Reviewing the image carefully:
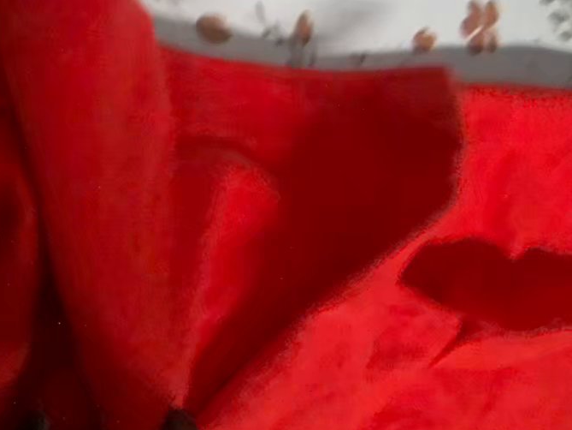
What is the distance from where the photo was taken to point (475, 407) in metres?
0.208

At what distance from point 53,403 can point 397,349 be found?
9.0 cm

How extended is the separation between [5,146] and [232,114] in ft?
0.205

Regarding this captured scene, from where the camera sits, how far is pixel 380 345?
155 millimetres

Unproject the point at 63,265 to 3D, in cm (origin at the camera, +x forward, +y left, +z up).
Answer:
(8.4, 3.3, -0.8)

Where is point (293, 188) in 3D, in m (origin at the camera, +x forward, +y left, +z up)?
(0.141, -0.001, 0.006)

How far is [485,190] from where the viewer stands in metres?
0.189

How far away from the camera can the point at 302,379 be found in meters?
0.130

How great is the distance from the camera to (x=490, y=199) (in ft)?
0.626

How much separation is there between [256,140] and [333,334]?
41 mm

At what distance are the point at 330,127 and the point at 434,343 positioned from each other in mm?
54

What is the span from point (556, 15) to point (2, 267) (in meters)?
0.197

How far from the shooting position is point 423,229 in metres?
0.146

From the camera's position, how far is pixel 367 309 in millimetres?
141

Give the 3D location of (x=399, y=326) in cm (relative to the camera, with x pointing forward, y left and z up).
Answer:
(15.7, -2.4, -2.3)

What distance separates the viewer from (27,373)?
0.290 feet

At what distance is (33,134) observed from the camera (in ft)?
0.263
